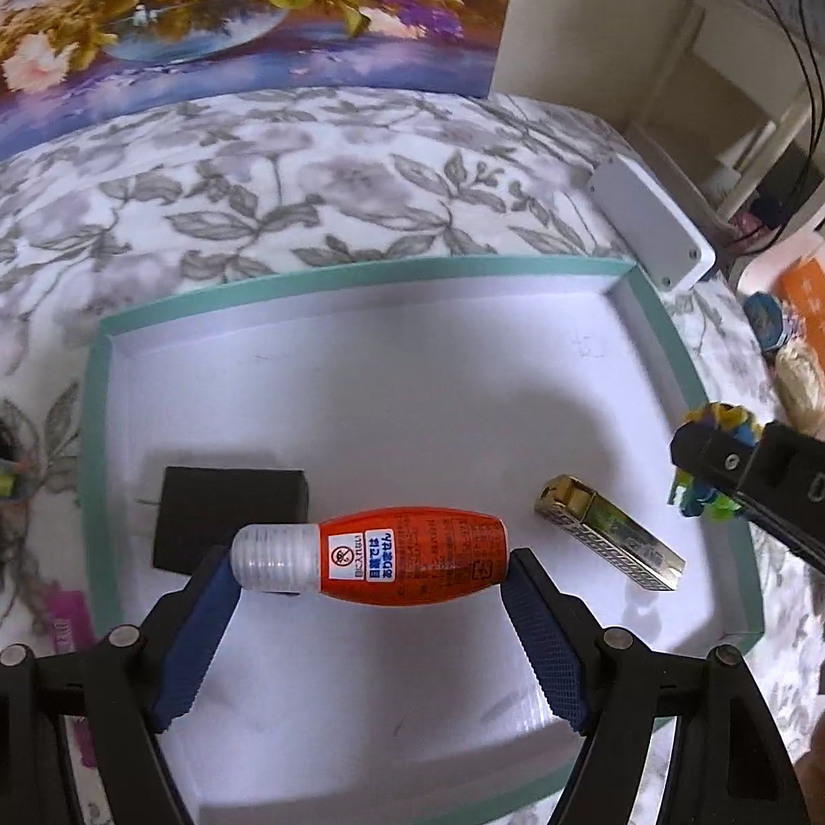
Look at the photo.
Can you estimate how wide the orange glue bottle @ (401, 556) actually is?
From the image, the width of the orange glue bottle @ (401, 556) is estimated at 1.0 inches.
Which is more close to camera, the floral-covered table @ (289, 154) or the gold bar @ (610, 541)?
Looking at the floral-covered table @ (289, 154) and the gold bar @ (610, 541), the camera sits closer to the gold bar.
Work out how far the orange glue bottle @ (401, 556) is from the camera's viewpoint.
The distance from the camera to the orange glue bottle @ (401, 556) is 4.1 inches.
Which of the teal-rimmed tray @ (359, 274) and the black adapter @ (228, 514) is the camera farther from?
Of the pair the teal-rimmed tray @ (359, 274) and the black adapter @ (228, 514), the one farther out is the teal-rimmed tray.
